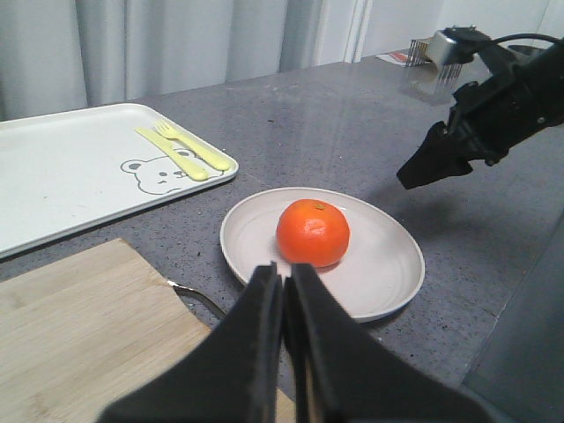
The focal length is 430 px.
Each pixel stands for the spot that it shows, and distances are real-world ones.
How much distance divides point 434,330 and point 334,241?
11.5cm

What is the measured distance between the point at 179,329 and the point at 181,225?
155 millimetres

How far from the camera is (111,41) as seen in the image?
682mm

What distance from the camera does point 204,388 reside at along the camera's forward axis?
6.4cm

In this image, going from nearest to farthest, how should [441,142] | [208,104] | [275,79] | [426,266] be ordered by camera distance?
[441,142] < [426,266] < [208,104] < [275,79]

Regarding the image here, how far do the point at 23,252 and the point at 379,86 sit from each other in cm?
84.1

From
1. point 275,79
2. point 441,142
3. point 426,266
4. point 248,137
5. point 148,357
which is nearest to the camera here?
point 148,357

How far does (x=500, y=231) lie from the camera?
534 millimetres

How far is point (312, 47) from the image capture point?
1.089 meters

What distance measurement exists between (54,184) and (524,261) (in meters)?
0.532

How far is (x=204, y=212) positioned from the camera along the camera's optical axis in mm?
486

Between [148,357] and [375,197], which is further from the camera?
[375,197]

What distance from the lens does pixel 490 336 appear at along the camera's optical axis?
0.385 metres

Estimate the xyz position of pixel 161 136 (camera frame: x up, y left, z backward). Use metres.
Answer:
(0.080, 0.174, -0.622)

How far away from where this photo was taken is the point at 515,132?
0.378 meters

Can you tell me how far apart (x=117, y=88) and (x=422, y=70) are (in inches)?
33.73

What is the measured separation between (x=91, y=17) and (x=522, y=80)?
599mm

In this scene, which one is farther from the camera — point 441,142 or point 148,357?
point 441,142

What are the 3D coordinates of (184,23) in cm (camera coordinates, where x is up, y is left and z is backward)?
(31.1, 18.1, -80.2)

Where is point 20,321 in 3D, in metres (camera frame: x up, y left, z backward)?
(-0.092, 0.187, -0.310)

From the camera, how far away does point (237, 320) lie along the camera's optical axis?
0.088 m

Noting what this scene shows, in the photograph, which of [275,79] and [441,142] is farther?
[275,79]

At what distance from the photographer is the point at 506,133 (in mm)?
381
